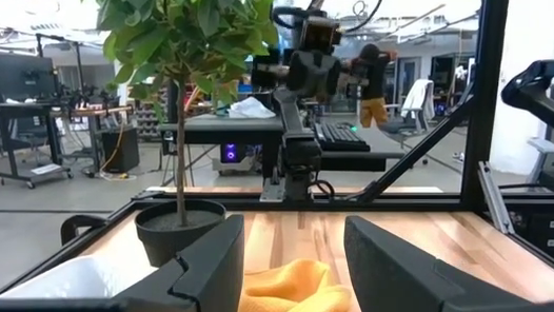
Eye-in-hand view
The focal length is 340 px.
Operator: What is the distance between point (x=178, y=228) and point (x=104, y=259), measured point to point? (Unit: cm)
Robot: Going straight from point (x=178, y=228) to point (x=104, y=259) covers 10.8 cm.
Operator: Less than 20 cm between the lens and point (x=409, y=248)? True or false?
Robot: True.
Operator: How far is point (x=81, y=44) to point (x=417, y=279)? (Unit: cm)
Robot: The estimated distance from point (x=417, y=279) to point (x=81, y=44) is 570.1 cm.
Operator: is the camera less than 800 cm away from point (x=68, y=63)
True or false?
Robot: True.
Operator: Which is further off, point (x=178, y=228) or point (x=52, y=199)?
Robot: When point (x=178, y=228) and point (x=52, y=199) are compared by camera distance, the farther is point (x=52, y=199).
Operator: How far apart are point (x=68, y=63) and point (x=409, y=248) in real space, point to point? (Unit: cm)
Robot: The straight-line distance between point (x=68, y=63) and point (x=409, y=248) is 571.7 cm.
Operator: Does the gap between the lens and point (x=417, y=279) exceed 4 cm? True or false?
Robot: True.
